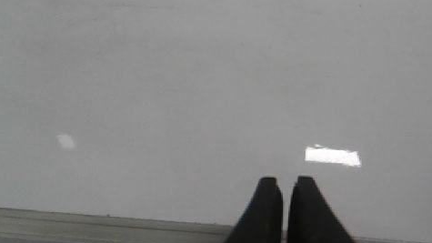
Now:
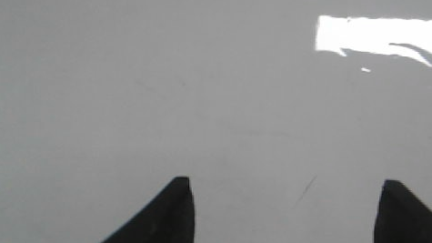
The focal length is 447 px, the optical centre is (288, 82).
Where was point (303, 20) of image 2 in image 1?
out of view
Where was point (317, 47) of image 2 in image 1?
out of view
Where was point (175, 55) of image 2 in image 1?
out of view
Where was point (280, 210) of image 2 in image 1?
out of view
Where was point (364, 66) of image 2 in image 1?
out of view
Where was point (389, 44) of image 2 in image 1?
out of view
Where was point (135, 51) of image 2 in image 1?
out of view
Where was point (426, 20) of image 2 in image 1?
out of view
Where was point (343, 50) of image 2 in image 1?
out of view
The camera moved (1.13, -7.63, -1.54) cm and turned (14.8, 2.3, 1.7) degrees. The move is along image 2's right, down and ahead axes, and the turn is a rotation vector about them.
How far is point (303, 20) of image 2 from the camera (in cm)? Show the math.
Match in image 1: out of view, so can't triangulate
Estimated depth ≈ 22.2 cm
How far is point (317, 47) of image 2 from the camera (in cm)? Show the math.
Match in image 1: out of view, so can't triangulate
Estimated depth ≈ 21.8 cm
